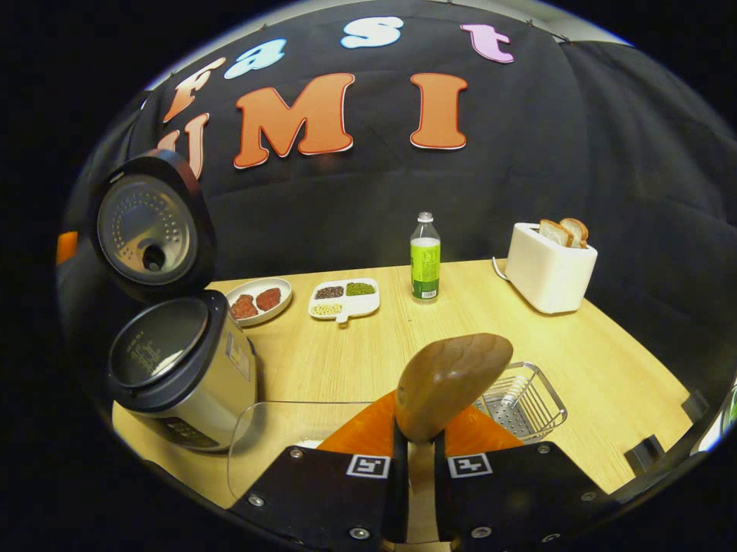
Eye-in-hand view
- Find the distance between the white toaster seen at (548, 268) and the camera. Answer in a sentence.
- The white toaster seen at (548, 268) has a depth from the camera of 13.9 inches.
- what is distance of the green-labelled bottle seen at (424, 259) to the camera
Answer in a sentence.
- From the look of it, the green-labelled bottle seen at (424, 259) is 17.7 inches from the camera.
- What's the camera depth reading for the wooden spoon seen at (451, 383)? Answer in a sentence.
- In this image, the depth of the wooden spoon seen at (451, 383) is roughly 2.6 inches.
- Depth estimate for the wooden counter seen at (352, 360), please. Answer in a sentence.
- The wooden counter seen at (352, 360) sits 14.4 inches from the camera.
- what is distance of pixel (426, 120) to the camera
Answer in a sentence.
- The distance between the lens and pixel (426, 120) is 20.0 inches.
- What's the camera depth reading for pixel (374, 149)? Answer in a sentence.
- From the lens, pixel (374, 149) is about 22.1 inches away.
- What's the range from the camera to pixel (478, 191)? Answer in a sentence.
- From the lens, pixel (478, 191) is about 23.4 inches away.
